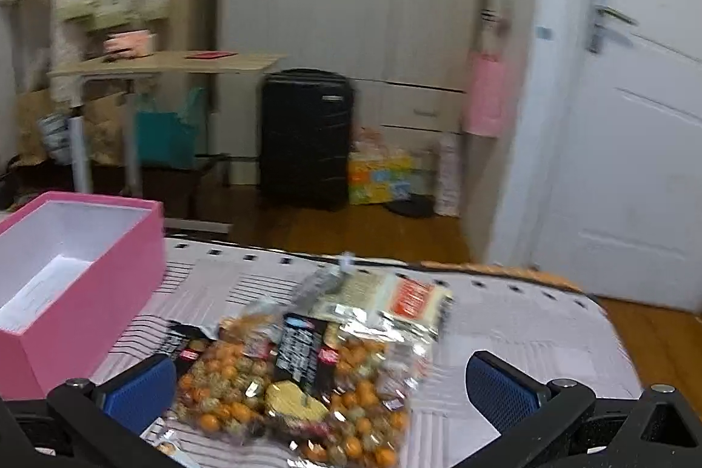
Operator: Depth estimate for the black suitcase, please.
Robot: 159.9cm
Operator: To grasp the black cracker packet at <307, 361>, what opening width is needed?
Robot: 5.5cm
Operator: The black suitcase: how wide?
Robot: 34.0cm
